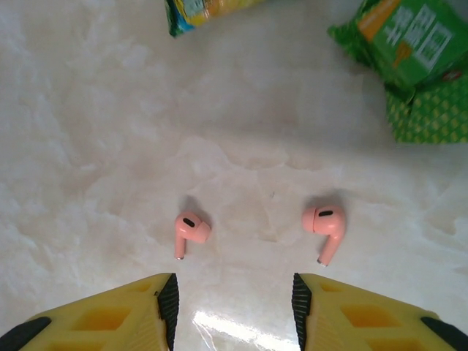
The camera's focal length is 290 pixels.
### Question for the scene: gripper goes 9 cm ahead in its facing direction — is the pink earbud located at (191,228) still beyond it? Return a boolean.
False

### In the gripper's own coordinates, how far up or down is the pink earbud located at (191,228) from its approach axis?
Down 2.7 cm

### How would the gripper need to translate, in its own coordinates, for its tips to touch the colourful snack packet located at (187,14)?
Left 2.6 cm, then up 8.5 cm, then forward 11.2 cm

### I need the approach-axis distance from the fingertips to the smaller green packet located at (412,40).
6.7 cm

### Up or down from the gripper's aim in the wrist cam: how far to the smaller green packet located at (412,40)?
Up 7.3 cm

